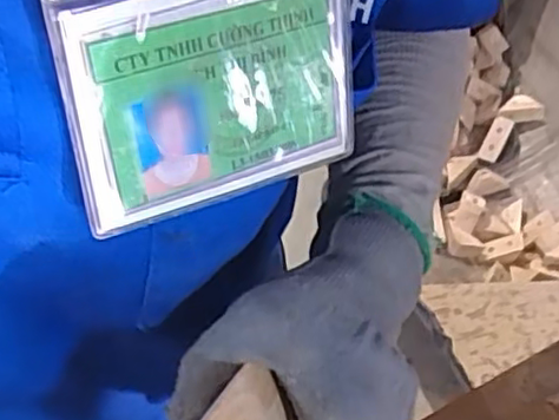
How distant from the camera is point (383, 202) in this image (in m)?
0.325

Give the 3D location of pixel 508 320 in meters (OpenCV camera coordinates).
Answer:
(0.339, 0.165, 1.093)

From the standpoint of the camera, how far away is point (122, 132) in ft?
0.720

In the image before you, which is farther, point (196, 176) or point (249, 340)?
point (249, 340)

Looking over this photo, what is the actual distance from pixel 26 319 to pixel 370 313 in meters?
0.133

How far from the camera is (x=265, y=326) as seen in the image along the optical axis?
0.895ft

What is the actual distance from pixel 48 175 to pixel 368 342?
0.136m

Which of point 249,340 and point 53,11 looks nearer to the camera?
point 53,11

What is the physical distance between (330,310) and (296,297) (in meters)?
0.015

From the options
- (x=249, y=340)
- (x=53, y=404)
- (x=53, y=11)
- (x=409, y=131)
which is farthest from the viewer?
(x=409, y=131)

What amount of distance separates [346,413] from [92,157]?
0.423 ft

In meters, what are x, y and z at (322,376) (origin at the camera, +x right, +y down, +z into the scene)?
(0.016, 0.063, 0.272)

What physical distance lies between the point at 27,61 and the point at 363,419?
16.7 centimetres

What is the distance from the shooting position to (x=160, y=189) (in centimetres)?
23.1

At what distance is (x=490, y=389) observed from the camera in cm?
51.3

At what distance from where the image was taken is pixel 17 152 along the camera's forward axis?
0.219m

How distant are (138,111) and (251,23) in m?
0.046

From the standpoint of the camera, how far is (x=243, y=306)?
0.277m

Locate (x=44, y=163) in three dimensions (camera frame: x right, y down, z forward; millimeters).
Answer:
(-71, -14, 222)

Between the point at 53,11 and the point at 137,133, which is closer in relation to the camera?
the point at 53,11

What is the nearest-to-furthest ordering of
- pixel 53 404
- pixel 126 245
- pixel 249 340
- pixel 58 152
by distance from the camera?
pixel 58 152, pixel 126 245, pixel 249 340, pixel 53 404

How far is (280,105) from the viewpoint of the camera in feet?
0.813

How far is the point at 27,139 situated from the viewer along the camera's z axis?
215 mm
